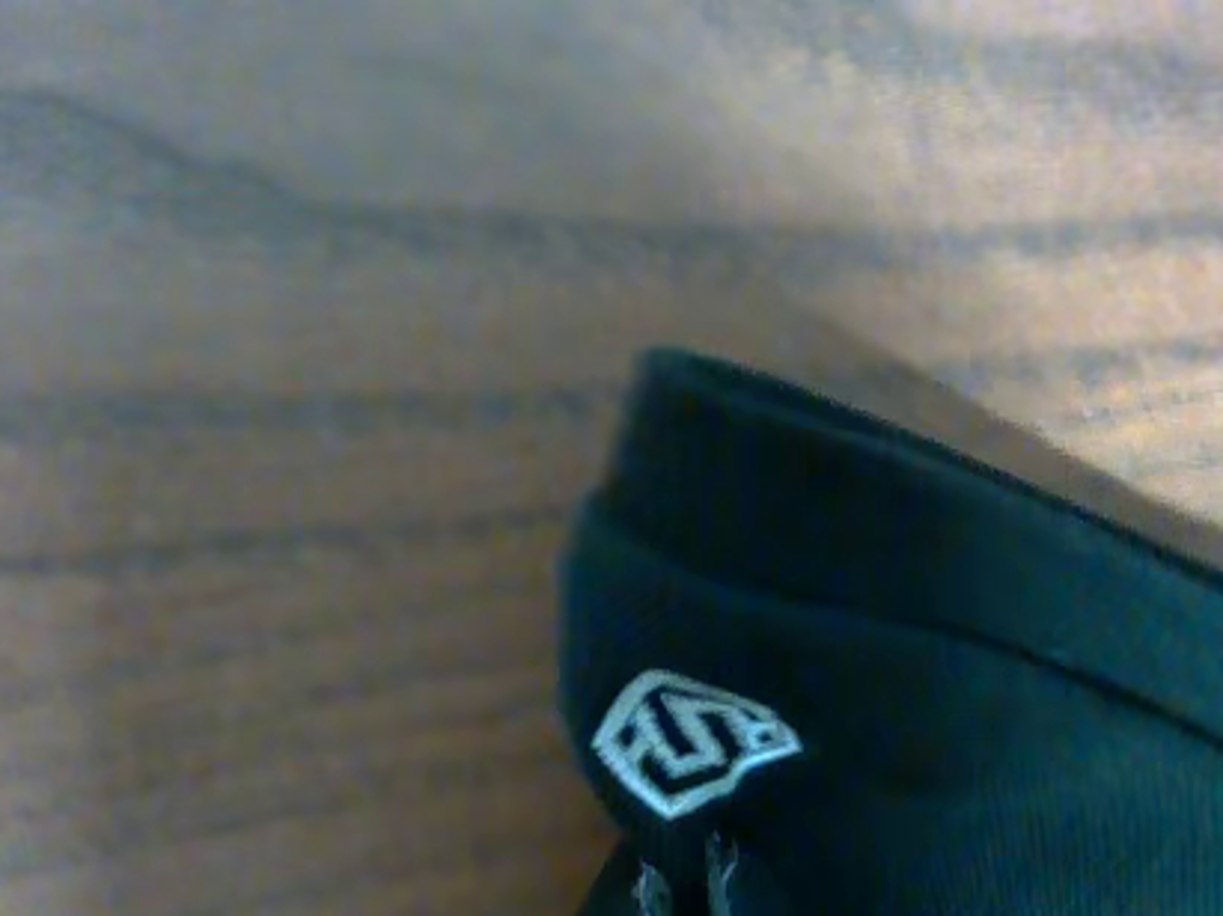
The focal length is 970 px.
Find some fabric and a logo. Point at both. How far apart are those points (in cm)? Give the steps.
Fabric: pixel (1057, 822), depth ≈ 10.2 cm
Logo: pixel (688, 733), depth ≈ 9.6 cm
Offset in the image plane ≈ 4.0 cm
Depth offset = 10.2 − 9.6 = 0.6 cm
Straight-line distance = √(offset in the image plane² + depth offset²) = √(4.0² + 0.6²) = 4.0 cm
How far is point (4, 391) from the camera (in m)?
0.09
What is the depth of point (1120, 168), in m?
0.10
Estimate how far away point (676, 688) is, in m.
0.10
